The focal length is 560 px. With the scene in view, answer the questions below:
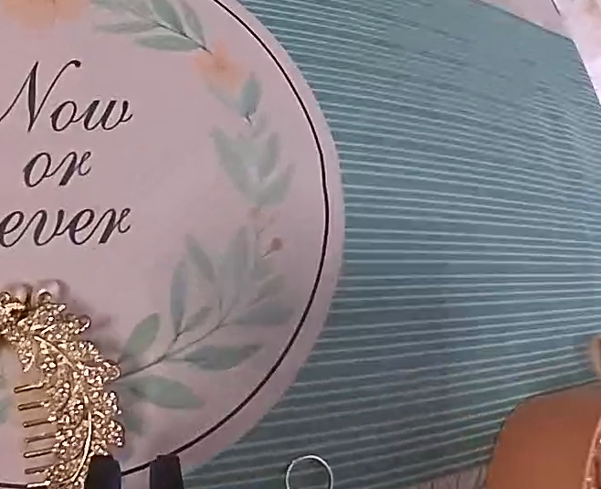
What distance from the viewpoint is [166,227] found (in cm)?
16.5

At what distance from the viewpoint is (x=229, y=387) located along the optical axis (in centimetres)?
16.0

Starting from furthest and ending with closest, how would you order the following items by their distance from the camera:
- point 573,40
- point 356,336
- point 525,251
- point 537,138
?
1. point 573,40
2. point 537,138
3. point 525,251
4. point 356,336

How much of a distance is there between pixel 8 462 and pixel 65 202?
0.076m

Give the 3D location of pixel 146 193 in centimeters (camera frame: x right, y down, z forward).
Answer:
(-4.6, -1.6, 16.5)

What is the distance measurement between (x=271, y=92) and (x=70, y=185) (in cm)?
8.1

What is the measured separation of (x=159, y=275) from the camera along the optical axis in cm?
15.9

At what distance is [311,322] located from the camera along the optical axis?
179 mm

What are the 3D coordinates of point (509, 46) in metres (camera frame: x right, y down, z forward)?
(0.122, -0.111, 0.287)

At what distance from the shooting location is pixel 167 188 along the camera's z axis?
0.552 ft

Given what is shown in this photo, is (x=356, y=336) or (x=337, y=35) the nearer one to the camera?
(x=356, y=336)

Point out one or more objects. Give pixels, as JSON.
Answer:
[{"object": "small ring earring", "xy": [308, 483]}]

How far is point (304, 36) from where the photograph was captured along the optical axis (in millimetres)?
215

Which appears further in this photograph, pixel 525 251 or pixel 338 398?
pixel 525 251

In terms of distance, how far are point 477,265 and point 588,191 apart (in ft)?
0.383

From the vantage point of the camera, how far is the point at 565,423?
0.587 feet

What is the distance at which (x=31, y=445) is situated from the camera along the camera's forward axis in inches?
5.08

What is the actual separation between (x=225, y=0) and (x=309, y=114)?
0.056 meters
